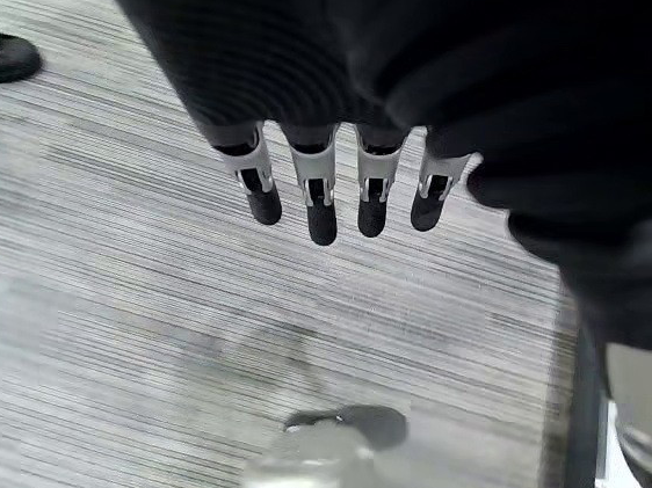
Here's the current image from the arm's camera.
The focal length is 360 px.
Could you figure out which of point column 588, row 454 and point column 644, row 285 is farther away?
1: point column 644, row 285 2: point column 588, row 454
2
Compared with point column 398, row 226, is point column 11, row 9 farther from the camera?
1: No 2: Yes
2
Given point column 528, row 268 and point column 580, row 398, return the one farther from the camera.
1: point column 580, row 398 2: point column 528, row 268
2
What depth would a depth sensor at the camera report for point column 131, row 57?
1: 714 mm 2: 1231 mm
1
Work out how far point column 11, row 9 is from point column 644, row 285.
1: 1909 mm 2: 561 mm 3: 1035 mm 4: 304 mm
3
